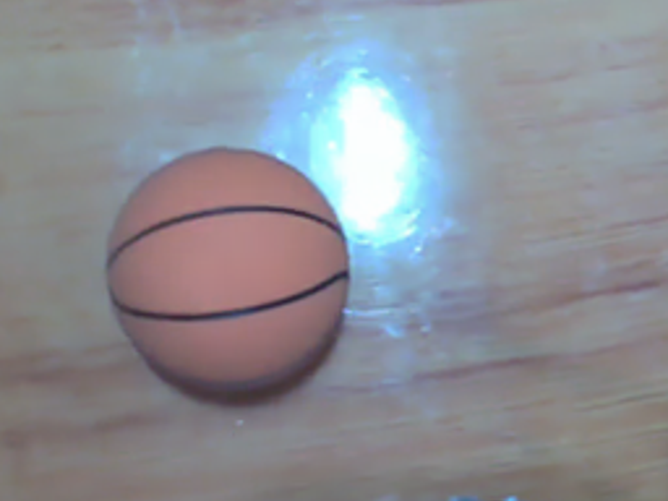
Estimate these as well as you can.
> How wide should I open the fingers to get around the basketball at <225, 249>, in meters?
Somewhere near 0.057 meters.
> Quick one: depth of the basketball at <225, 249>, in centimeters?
I'd say 26.6 centimeters.
